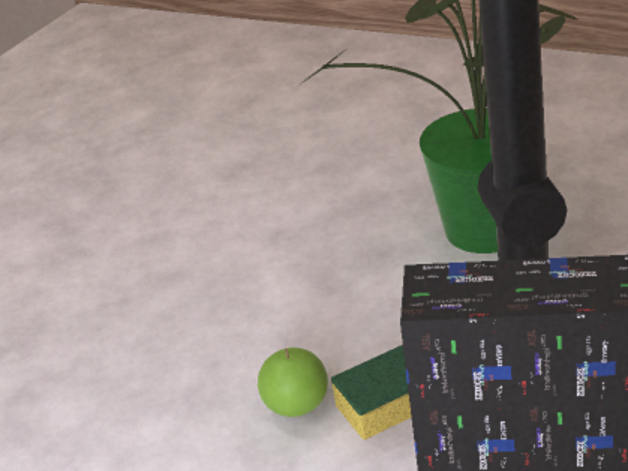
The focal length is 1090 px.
The box near x=567, y=426 is it farther from camera than the sponge near x=373, y=393? (Y/N)
=> N
Find the depth of pixel x=610, y=258. Answer in inches.
=> The camera is 25.6 inches from pixel x=610, y=258.
Depth to pixel x=574, y=456, please. Answer in inches.
=> It's 26.7 inches away.
Distance, the sponge near x=373, y=393 to the box near x=567, y=426 (inches)?
=> Estimated: 12.1 inches.
Compare pixel x=462, y=144 with pixel x=537, y=35: which one is closer to the camera?
=> Pretty sure it's pixel x=537, y=35.
If you stretched a string from pixel x=610, y=258 straight to pixel x=574, y=456, how long would it be (inches)?
=> Roughly 5.1 inches in a straight line.
Tell me the distance between pixel x=537, y=35 and pixel x=574, y=435. Answer in inches.
=> It comes to 13.6 inches.
